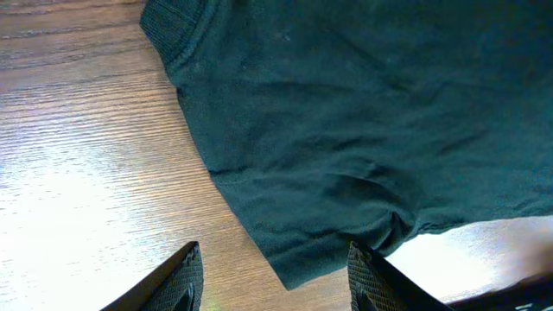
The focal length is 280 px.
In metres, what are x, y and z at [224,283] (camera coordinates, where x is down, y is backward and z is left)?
(0.104, -0.227, 0.044)

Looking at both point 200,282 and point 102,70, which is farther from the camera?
point 102,70

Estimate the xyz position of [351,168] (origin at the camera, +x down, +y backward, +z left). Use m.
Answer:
(0.009, -0.188, -0.049)

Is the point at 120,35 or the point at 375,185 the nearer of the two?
the point at 120,35

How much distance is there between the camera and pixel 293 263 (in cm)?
21.5

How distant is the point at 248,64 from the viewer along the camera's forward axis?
0.455 feet

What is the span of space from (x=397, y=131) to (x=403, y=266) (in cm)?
16.2

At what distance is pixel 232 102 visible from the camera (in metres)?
0.149

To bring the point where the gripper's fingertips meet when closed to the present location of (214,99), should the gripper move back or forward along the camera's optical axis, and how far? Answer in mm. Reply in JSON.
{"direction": "forward", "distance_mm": 50}

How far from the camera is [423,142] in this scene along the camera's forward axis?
192mm

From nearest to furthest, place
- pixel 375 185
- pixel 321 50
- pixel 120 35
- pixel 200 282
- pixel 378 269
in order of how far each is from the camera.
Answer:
1. pixel 378 269
2. pixel 200 282
3. pixel 120 35
4. pixel 321 50
5. pixel 375 185

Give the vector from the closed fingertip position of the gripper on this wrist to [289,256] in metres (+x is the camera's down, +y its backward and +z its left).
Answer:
(0.042, -0.117, -0.009)

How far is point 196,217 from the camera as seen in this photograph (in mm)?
185

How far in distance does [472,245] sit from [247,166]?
0.851 ft

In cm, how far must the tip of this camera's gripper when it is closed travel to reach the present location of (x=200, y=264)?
2.5

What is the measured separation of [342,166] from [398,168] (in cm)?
4.6

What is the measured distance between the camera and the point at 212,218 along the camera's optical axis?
189mm

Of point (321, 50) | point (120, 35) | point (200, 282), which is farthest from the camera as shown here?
point (321, 50)

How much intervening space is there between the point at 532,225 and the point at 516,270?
0.087 m

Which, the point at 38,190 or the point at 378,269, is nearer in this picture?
the point at 378,269

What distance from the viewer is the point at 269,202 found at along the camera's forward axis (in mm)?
185

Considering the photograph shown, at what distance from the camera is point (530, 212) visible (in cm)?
26.5

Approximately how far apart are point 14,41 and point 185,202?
11.1cm

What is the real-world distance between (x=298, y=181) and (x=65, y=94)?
0.132 m

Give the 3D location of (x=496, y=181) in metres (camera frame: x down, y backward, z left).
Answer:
(0.022, -0.231, -0.181)

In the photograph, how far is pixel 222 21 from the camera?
12.7cm

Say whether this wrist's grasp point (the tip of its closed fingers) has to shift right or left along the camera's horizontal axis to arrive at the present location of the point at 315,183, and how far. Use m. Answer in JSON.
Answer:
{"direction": "right", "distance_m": 0.026}
